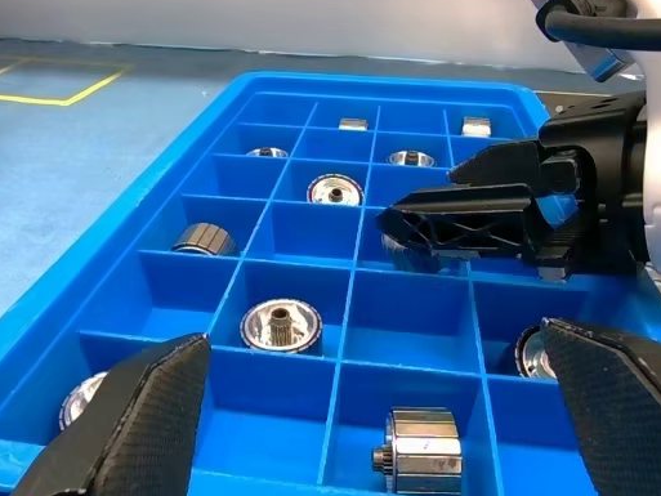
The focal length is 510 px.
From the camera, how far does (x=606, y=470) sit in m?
0.081

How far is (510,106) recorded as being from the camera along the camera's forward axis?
38.3 cm

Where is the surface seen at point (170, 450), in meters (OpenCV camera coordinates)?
(-0.025, 0.032, 0.079)

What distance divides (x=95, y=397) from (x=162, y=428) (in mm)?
11

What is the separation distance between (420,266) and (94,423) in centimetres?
19.6

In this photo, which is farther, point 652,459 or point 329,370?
point 329,370

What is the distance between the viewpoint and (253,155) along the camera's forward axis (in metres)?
0.319

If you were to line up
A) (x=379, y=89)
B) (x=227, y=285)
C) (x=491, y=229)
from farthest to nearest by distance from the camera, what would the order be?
(x=379, y=89) > (x=227, y=285) > (x=491, y=229)

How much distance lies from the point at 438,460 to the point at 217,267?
5.12 inches

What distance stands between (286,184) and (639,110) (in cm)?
19.0

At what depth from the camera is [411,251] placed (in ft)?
0.785

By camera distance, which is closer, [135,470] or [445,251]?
[135,470]

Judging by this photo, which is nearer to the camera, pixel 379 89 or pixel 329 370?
pixel 329 370

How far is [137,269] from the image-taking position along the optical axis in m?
0.238

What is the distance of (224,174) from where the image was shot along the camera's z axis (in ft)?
1.067

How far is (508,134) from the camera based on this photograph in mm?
371

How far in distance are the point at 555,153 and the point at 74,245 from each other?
193 mm

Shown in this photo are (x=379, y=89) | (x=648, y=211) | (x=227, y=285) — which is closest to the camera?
(x=648, y=211)

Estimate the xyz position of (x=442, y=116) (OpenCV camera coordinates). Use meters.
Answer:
(0.084, -0.097, 0.385)

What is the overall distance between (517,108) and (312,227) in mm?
189

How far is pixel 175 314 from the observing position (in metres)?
0.251

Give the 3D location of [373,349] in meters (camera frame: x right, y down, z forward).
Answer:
(0.020, 0.048, 0.239)

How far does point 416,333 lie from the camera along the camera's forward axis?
248mm
